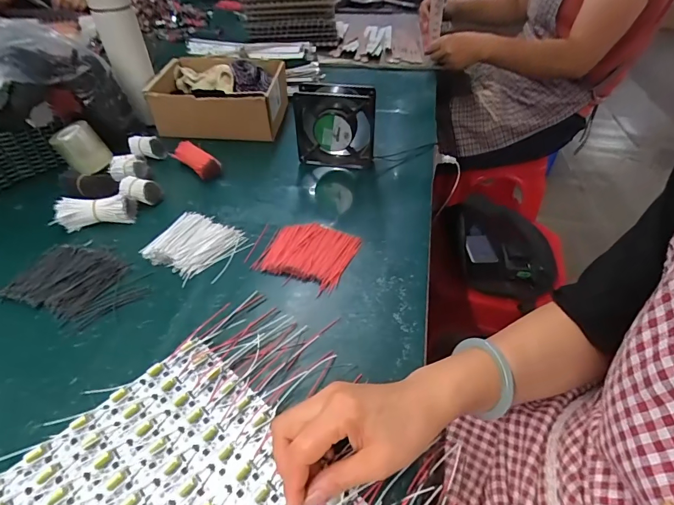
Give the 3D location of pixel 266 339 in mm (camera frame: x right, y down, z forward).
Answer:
(-71, 89, 405)

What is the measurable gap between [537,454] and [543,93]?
37.07 inches

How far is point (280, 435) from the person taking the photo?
0.29 meters

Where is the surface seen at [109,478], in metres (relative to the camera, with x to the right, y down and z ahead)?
(-0.177, 0.176, 0.310)

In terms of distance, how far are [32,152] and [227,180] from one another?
11.62 inches

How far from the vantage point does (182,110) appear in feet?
2.17

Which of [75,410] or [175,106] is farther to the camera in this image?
[175,106]

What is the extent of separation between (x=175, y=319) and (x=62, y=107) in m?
0.41

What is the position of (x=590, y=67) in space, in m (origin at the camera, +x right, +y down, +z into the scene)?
(0.571, -0.417, 0.897)

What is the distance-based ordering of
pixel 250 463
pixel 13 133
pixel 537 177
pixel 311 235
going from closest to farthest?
pixel 250 463 < pixel 311 235 < pixel 13 133 < pixel 537 177

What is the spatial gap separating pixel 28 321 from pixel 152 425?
0.667 ft

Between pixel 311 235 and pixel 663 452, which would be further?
pixel 311 235

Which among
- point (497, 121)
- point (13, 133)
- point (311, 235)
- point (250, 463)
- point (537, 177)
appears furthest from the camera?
point (537, 177)

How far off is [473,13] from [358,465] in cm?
117.4

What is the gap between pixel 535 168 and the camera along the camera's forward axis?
3.797 feet

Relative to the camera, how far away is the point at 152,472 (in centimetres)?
31.3

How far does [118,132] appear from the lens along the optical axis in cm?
66.2

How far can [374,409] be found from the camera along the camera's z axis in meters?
0.28

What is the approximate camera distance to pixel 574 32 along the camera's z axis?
0.87 meters

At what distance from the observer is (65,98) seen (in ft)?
1.94

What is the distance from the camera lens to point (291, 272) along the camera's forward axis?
1.552 feet

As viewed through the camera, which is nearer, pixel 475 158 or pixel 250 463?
pixel 250 463

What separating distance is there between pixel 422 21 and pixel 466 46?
1.096 feet
